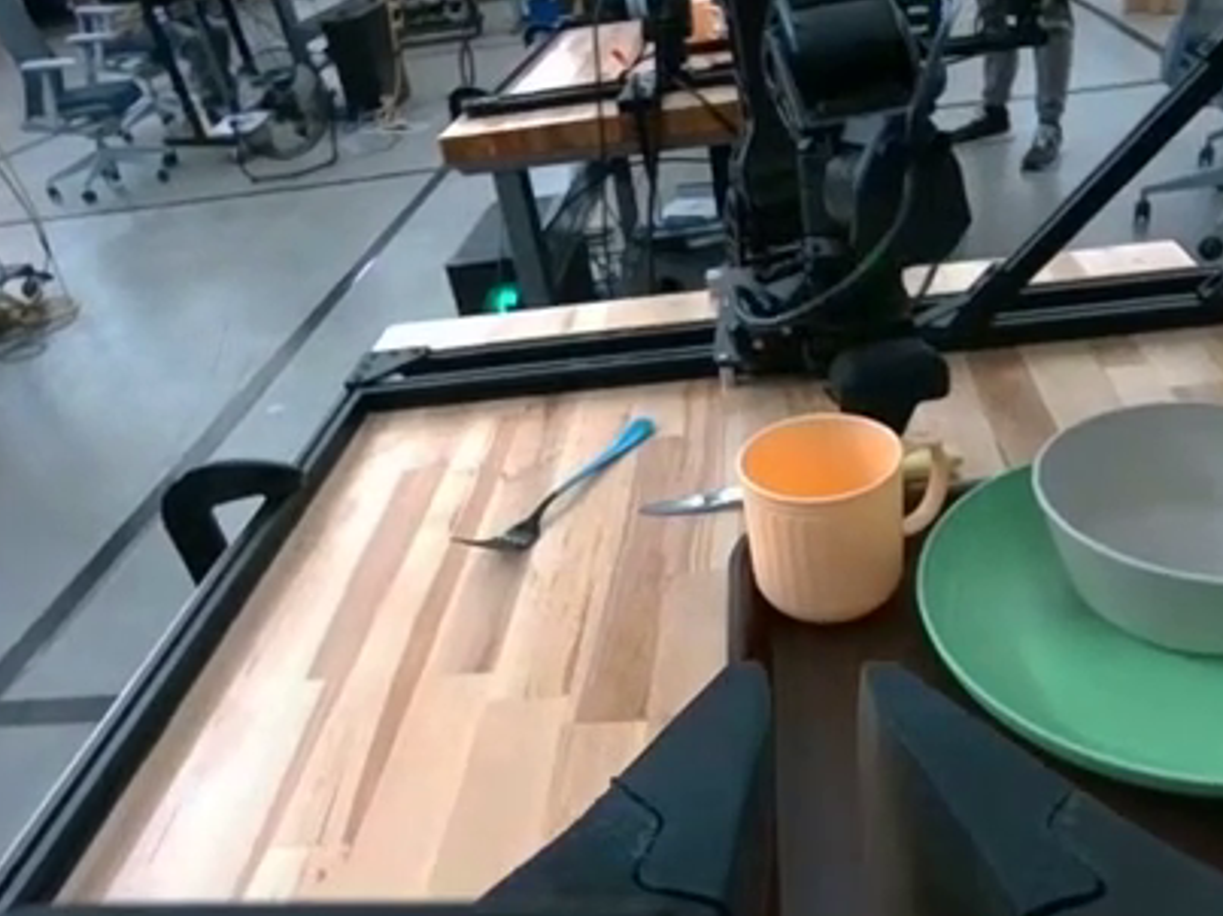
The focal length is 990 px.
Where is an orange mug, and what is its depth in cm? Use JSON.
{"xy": [820, 465], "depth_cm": 55.5}
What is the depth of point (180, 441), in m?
2.79
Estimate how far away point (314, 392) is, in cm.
292.6
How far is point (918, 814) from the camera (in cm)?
8.3
